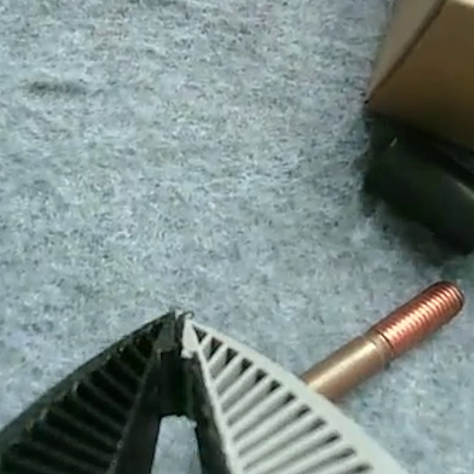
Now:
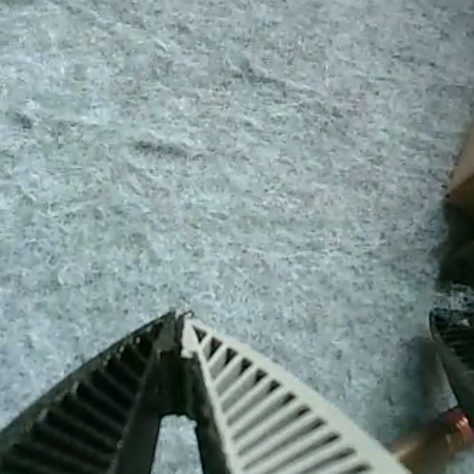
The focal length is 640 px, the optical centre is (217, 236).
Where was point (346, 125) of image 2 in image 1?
[255, 42]
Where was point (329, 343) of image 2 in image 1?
[253, 269]
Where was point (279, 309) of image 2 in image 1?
[199, 241]
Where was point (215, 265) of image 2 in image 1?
[127, 203]
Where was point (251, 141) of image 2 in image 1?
[155, 69]
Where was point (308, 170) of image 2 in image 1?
[218, 93]
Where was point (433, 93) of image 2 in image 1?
out of view
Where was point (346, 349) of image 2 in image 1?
[271, 273]
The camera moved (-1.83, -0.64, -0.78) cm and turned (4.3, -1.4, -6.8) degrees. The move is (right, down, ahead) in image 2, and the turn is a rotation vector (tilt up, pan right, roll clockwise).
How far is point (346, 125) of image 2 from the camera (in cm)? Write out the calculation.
In image 1: (255, 42)
Lens distortion: small
With the camera's turn undone = (255, 42) rotated by (-4.3, 1.4, 6.8) degrees = (289, 100)
Parallax in x = 289 - 346 = -57 px
Pixels from centre = 289 - 217 = 72 px
Depth = (focal length * move right - pixels from centre * move ahead) / parallax = (640 * (-1.83) - 72 * (-0.78)) / (-57) = (-1171.2 - (-56.16)) / (-57) = -1115.04 / (-57) = 19.6 cm
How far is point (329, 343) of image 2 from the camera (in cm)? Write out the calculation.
In image 1: (253, 269)
Lens distortion: small
With the camera's turn undone = (253, 269) rotated by (-4.3, 1.4, 6.8) degrees = (262, 322)
Parallax in x = 262 - 329 = -67 px
Pixels from centre = 262 - 217 = 45 px
Depth = (focal length * move right - pixels from centre * move ahead) / parallax = (640 * (-1.83) - 45 * (-0.78)) / (-67) = (-1171.2 - (-35.1)) / (-67) = -1136.1 / (-67) = 17.0 cm
